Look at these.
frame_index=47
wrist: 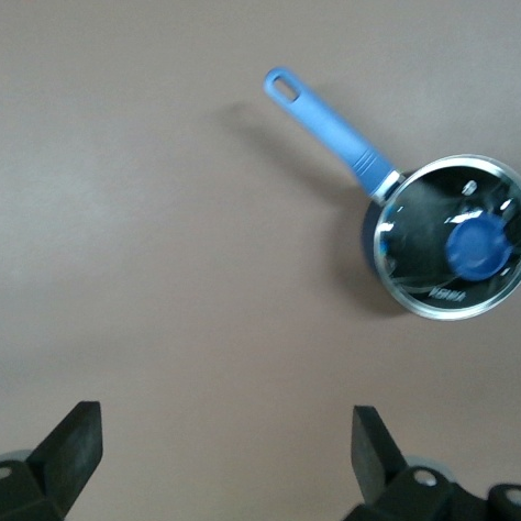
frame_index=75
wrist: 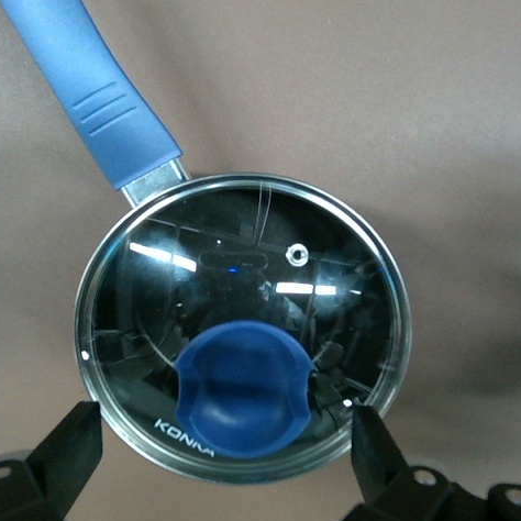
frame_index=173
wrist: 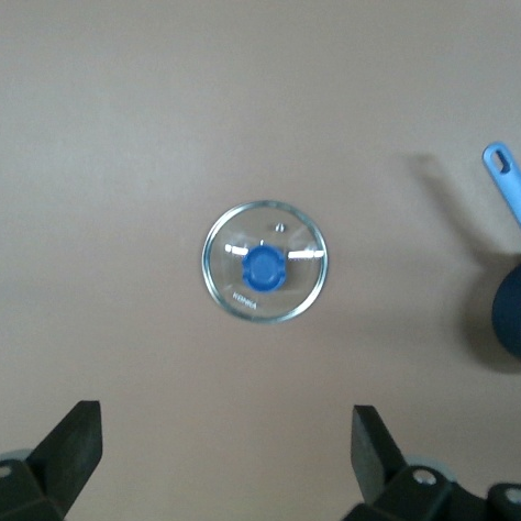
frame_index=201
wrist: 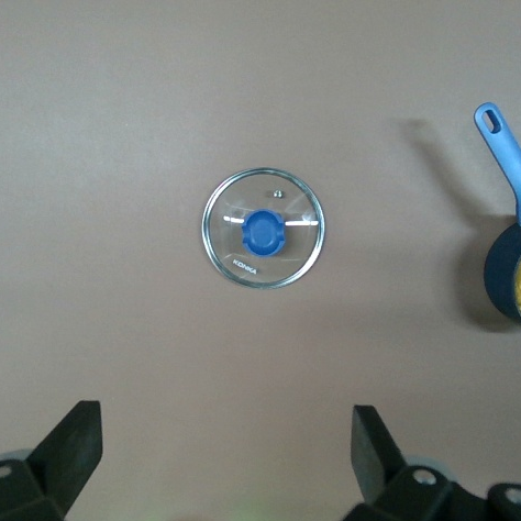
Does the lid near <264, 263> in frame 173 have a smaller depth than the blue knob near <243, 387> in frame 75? No
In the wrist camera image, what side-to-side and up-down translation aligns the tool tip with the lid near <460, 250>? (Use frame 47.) 8.2 inches right, 2.3 inches up
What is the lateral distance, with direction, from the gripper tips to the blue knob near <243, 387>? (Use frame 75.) 0.2 inches right
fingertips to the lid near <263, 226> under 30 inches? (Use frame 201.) Yes
